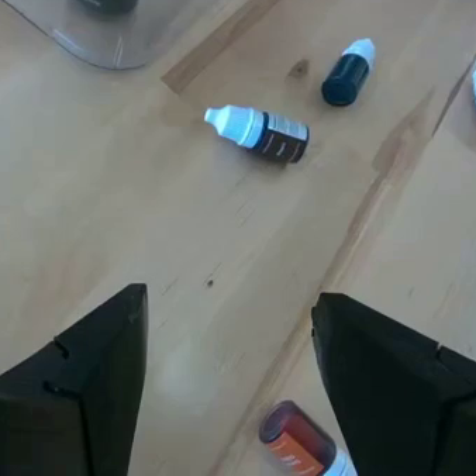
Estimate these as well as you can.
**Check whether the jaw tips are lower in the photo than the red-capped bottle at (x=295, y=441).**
No.

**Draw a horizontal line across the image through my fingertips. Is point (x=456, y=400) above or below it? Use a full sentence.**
In the image, point (x=456, y=400) is below the fingertips.

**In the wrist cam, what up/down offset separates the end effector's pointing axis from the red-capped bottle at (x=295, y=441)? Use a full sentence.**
In the gripper frame, the vertical correction needed to align with the red-capped bottle at (x=295, y=441) is 0.074 m down.

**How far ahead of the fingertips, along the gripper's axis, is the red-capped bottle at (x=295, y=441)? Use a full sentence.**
The fingertips would draw level with the red-capped bottle at (x=295, y=441) after a forward move of 0.031 m.

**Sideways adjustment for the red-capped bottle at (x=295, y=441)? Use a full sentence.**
In the left-right direction, the red-capped bottle at (x=295, y=441) is displaced from the claw by 0.026 m right.

